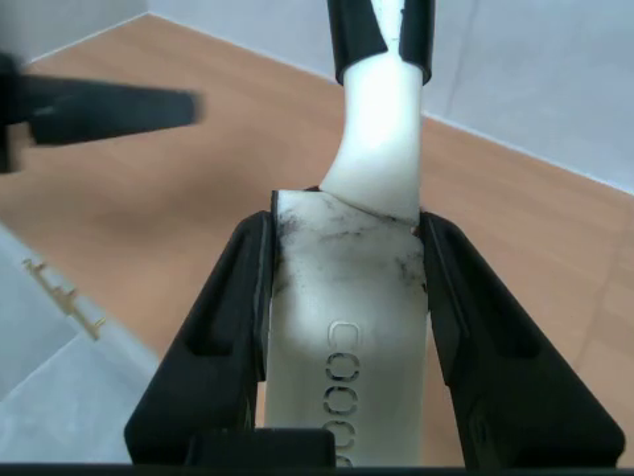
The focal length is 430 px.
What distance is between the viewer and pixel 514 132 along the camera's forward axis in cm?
71.1

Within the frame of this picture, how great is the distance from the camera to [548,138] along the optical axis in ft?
2.244

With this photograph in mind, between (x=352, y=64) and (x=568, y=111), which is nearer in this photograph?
(x=352, y=64)

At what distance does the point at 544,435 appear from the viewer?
67mm

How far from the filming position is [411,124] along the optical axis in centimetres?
12.6

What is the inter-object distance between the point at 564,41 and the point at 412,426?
64.6 centimetres

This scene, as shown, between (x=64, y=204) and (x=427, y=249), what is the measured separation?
2.199 ft

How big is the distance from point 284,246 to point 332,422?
0.050 m

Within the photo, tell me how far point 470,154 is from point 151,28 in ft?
2.694

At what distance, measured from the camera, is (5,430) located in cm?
122.5

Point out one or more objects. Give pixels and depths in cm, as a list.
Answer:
- white utensil (349, 329): 11.8 cm

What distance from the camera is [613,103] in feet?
1.968

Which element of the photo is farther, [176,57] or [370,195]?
[176,57]

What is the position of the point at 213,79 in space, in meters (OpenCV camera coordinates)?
(-0.210, -0.321, 0.873)

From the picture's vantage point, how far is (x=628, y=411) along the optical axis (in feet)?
1.444

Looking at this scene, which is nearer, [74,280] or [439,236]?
[439,236]

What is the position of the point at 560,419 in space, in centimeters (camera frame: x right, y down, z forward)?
(3.9, 2.9, 6.9)

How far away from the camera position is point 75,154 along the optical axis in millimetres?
725
